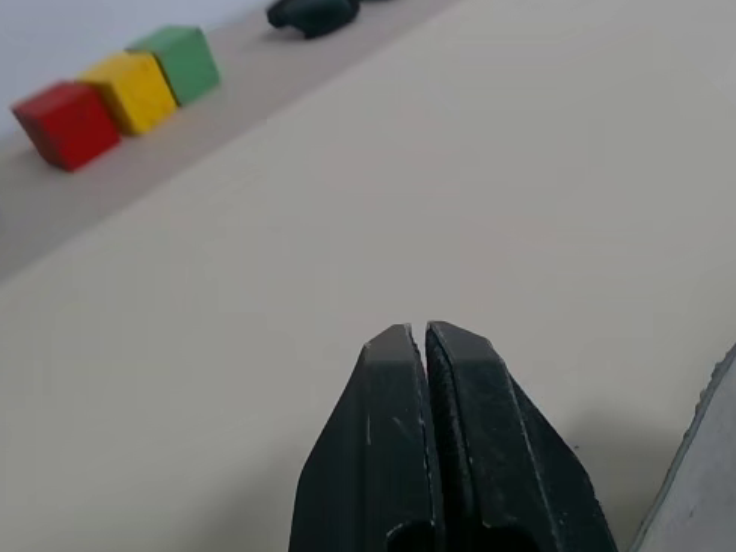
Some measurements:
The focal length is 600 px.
**Question:** Next, the distance between pixel (112, 85) and pixel (309, 509).
1) 407 mm
2) 782 mm
**Answer:** 1

**Question:** Tell me the distance from the viewpoint to pixel (472, 486).
1) 37 mm
2) 60 mm
**Answer:** 2

**Question:** What's the distance from my viewpoint to pixel (27, 165)?
1) 3627 mm
2) 1775 mm
3) 425 mm
4) 868 mm
**Answer:** 3

**Question:** Check: pixel (309, 509) nearer than 27 mm to camera?
1) No
2) Yes
**Answer:** 1

**Question:** Would you say pixel (142, 109) or pixel (409, 478) is farther from the camera?
1) pixel (409, 478)
2) pixel (142, 109)
**Answer:** 2

**Question:** What depth does the camera see pixel (41, 163) at?
1) 243 mm
2) 423 mm
**Answer:** 2

